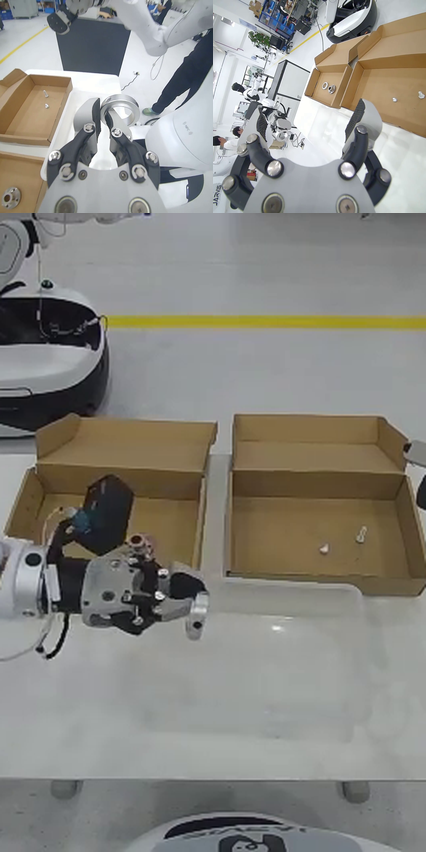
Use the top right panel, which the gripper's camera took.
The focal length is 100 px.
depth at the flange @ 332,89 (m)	0.6
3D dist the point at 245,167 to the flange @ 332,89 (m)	0.5
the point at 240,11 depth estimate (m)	3.1
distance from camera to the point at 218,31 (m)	3.8
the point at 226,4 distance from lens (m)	2.7
